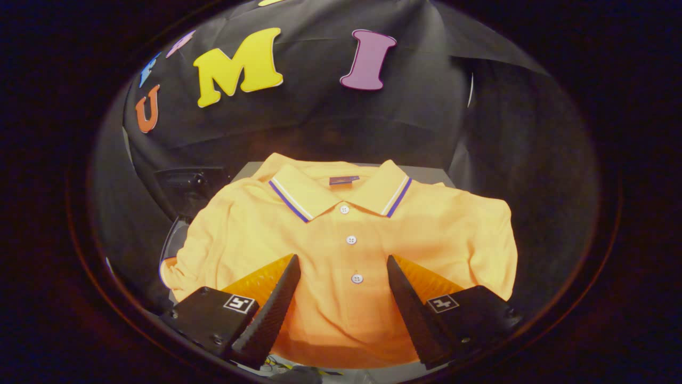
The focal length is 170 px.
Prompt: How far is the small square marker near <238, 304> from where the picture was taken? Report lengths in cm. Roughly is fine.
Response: Roughly 6 cm.

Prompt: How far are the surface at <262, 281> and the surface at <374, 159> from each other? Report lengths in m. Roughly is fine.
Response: Best guess: 0.65 m.

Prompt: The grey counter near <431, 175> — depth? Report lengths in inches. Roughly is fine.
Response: Approximately 11 in.

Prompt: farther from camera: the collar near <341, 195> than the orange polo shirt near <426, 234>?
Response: Yes

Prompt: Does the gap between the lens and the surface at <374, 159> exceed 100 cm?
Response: No

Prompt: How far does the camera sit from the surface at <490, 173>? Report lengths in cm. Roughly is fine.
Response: Depth: 38 cm.

